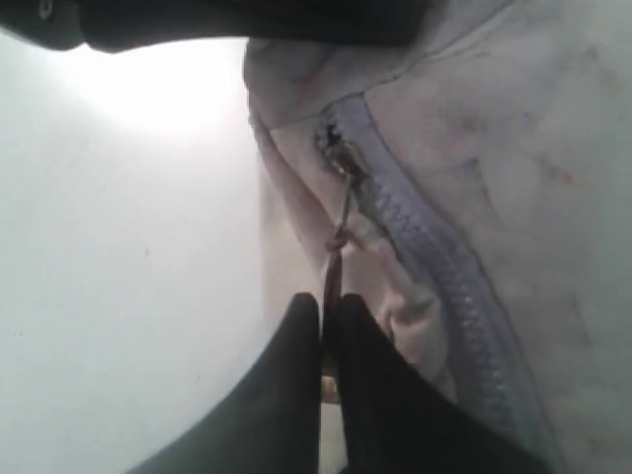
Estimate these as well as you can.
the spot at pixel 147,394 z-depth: 26.6 cm.
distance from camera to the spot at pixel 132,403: 26.9 cm.
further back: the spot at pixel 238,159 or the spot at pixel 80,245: The spot at pixel 80,245.
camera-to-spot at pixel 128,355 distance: 27.9 cm.
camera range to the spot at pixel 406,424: 6.7 cm.
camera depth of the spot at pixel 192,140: 29.7 cm.
